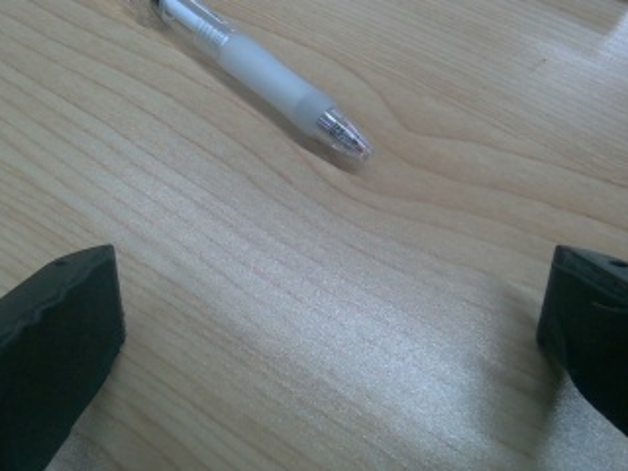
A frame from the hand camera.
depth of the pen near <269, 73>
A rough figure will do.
around 0.12 meters
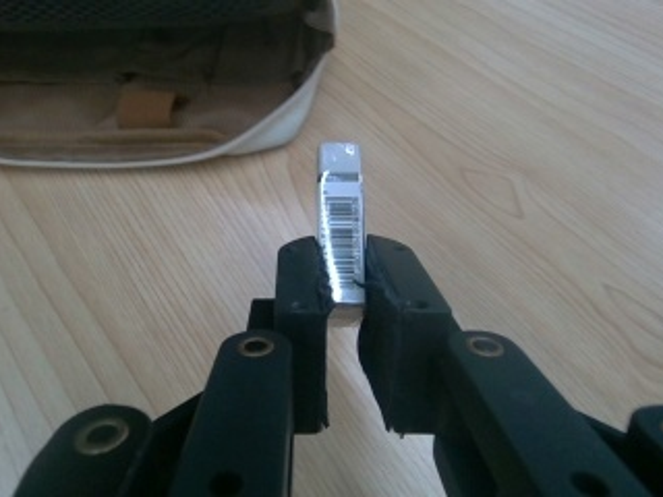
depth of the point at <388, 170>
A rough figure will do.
around 0.19 meters
